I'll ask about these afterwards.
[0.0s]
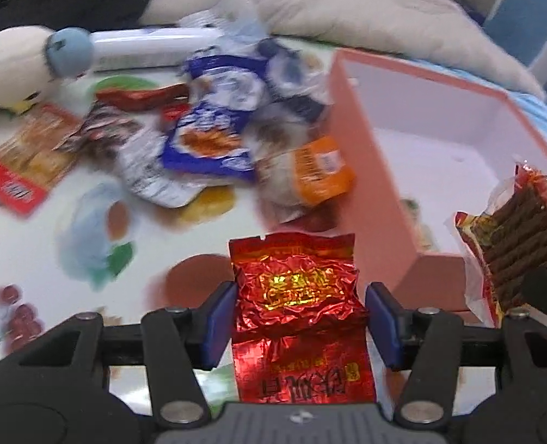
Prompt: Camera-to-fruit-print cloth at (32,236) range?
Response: roughly 14 inches

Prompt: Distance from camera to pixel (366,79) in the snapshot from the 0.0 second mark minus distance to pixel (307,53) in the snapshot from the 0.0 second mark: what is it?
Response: roughly -7 inches

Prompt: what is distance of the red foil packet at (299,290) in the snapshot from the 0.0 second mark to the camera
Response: roughly 6 inches

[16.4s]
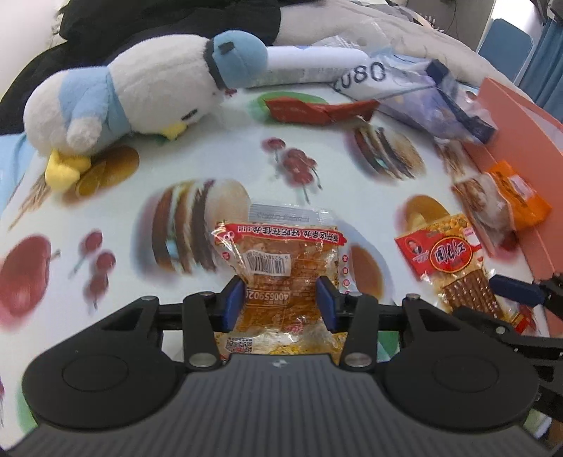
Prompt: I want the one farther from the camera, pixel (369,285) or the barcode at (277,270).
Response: pixel (369,285)

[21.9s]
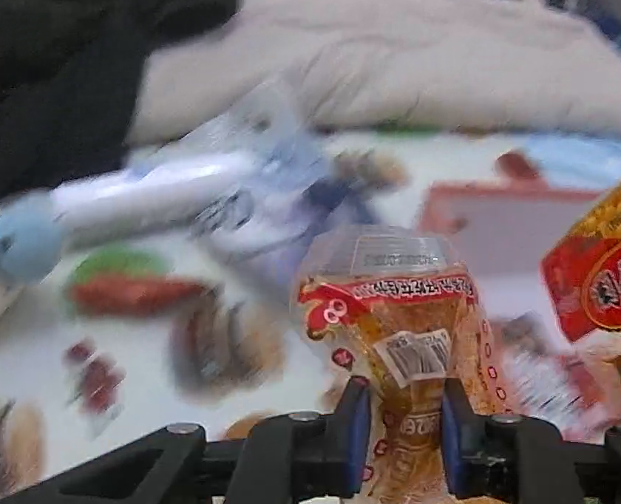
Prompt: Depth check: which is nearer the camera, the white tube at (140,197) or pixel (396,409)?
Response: pixel (396,409)

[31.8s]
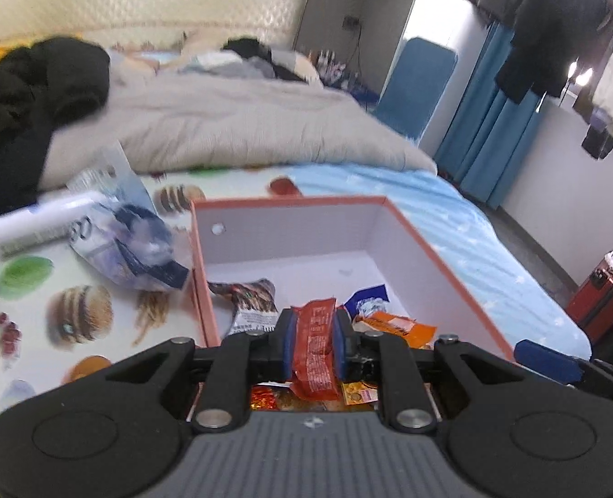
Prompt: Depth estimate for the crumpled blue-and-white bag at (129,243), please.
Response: roughly 15 inches

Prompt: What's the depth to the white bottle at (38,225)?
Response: roughly 16 inches

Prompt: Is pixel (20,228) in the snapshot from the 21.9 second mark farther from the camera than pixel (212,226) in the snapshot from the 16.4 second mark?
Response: yep

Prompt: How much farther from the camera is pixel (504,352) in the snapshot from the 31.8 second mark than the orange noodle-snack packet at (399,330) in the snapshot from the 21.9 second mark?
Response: 8 inches

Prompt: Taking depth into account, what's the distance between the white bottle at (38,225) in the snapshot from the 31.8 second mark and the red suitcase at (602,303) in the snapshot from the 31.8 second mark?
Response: roughly 75 inches

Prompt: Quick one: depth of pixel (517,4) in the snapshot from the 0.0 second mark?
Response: roughly 57 inches

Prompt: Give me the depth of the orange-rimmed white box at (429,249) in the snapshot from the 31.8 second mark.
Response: roughly 18 inches

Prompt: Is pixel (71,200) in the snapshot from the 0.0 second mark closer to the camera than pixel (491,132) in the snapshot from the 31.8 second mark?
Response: yep

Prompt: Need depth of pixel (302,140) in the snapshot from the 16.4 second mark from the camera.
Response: roughly 11 inches

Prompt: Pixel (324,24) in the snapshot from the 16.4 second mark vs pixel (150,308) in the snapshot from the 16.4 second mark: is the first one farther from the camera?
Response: yep

